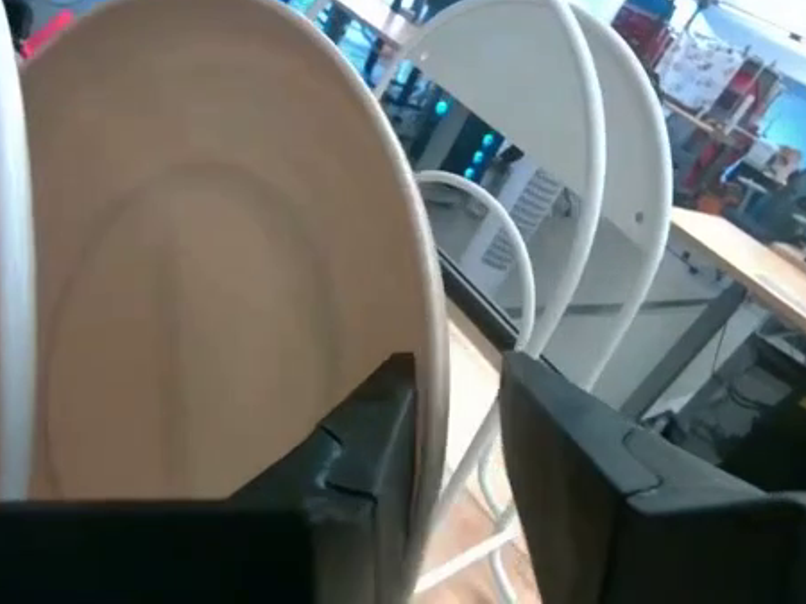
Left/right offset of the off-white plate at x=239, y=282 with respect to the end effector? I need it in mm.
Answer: Something like 61 mm left.
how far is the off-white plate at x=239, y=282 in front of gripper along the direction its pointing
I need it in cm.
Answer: About 5.5 cm.
